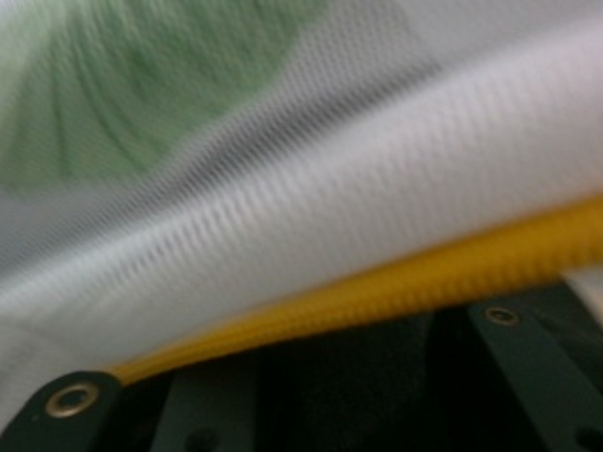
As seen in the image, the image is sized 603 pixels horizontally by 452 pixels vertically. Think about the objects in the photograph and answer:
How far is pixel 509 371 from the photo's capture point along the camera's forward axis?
0.214 feet

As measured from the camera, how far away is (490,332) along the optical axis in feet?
0.24

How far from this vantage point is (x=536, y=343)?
0.234 ft

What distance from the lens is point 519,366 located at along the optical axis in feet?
0.22

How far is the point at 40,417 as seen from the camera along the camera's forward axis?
0.205 ft

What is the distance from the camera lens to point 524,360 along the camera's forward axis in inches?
2.67

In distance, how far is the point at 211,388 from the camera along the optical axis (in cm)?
6.8
